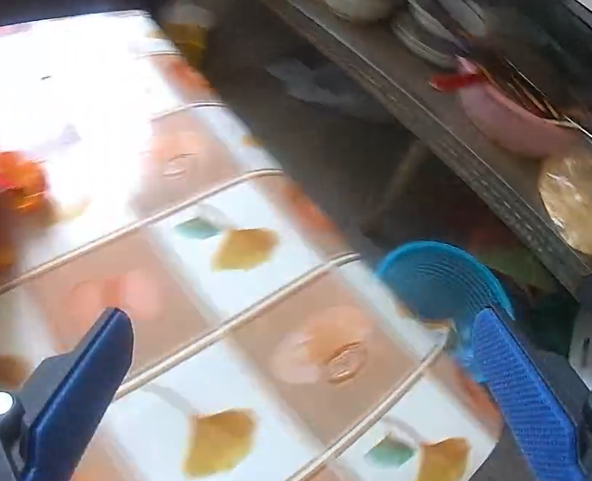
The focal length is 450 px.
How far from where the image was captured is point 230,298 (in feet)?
0.958

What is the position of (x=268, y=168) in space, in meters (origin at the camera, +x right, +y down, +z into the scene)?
(-0.024, -0.062, 0.383)

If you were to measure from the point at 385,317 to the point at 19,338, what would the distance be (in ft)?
0.815

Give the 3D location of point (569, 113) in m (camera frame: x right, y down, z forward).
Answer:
(0.433, -0.190, 0.591)

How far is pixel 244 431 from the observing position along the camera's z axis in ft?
0.789

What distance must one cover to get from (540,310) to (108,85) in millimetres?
884

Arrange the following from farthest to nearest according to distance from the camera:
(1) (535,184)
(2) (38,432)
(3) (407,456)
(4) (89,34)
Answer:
1. (1) (535,184)
2. (4) (89,34)
3. (3) (407,456)
4. (2) (38,432)

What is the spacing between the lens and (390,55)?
2.559ft

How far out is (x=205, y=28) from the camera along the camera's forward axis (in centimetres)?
100.9

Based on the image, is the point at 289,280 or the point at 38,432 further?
the point at 289,280

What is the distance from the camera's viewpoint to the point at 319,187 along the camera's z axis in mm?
1049

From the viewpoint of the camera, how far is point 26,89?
0.361 meters

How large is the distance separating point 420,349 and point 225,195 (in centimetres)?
18.7

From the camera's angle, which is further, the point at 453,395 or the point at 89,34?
the point at 89,34

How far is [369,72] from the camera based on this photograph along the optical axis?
0.755 m

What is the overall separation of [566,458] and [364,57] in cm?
79.1

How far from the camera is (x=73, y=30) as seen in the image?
432mm

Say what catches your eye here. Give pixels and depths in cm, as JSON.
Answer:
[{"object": "tabletop", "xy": [230, 309], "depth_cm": 28.7}]
